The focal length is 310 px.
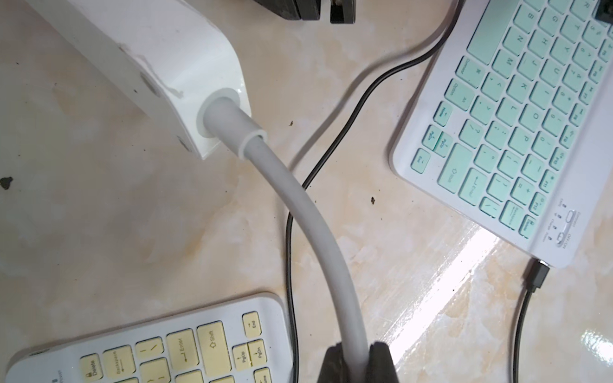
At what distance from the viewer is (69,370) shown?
196 millimetres

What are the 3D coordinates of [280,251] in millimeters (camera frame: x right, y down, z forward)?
(-15, 35, 201)

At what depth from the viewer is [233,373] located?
0.652 ft

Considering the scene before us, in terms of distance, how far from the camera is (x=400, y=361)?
203 mm

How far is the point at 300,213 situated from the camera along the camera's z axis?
3.36 inches

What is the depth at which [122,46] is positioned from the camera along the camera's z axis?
0.086 m

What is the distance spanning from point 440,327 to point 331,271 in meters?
0.162

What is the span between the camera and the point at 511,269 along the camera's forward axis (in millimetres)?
202

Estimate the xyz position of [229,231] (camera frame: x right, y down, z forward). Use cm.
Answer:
(-4.5, 2.3, 20.0)

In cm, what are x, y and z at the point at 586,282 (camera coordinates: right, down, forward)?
(20.7, 6.3, 20.2)

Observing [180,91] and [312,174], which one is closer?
[180,91]

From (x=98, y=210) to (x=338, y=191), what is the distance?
0.457 ft

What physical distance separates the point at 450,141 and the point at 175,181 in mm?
174

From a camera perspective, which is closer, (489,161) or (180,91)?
(180,91)

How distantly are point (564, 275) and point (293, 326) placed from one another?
7.71 inches

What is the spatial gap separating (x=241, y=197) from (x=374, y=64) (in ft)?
0.383

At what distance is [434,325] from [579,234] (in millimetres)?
122

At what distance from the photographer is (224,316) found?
197 mm

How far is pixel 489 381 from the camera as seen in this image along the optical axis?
203 mm

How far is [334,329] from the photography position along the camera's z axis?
202 millimetres
